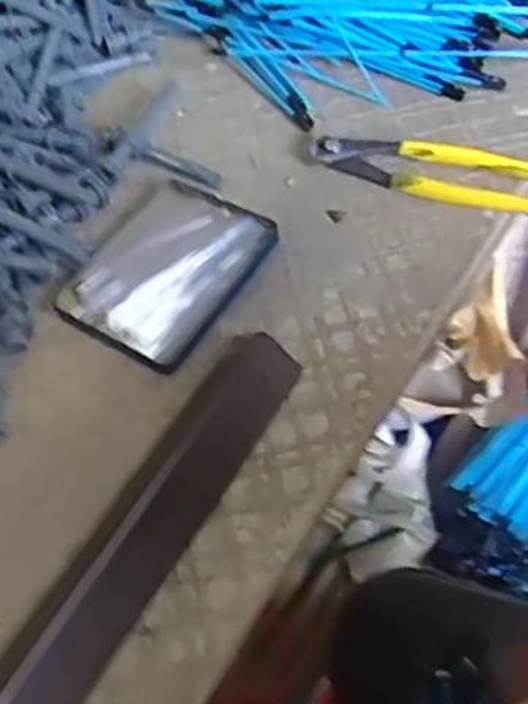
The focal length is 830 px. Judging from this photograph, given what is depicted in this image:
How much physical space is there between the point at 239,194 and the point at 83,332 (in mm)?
145

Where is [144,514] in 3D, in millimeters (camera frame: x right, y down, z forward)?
(-63, 84, 439)

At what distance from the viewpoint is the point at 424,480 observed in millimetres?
1044

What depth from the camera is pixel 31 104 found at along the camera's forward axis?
23.15 inches

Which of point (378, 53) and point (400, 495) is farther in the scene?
point (400, 495)

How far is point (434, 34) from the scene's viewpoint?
601 millimetres

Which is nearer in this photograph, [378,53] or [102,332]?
[102,332]

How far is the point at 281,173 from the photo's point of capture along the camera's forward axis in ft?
1.890

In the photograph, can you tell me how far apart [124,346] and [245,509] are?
124mm

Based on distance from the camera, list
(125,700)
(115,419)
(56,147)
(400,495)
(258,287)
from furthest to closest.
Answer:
(400,495), (56,147), (258,287), (115,419), (125,700)

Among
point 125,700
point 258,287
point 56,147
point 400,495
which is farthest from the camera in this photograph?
point 400,495

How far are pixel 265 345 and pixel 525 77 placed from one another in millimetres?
299

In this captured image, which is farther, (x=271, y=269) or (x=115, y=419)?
(x=271, y=269)

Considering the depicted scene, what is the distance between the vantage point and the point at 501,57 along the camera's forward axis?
0.597 m

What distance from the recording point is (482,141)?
0.589 meters

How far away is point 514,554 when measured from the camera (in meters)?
1.044

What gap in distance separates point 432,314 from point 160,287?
0.180 metres

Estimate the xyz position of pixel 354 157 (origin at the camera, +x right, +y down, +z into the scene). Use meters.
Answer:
(0.062, -0.135, 0.571)

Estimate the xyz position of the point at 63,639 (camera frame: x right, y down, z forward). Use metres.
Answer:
(-0.097, 0.138, 0.409)

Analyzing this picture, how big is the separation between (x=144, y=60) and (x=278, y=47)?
4.34 inches

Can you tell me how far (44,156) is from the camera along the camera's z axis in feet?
1.906

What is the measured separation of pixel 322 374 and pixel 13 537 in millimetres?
194

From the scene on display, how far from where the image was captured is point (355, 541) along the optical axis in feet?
3.453
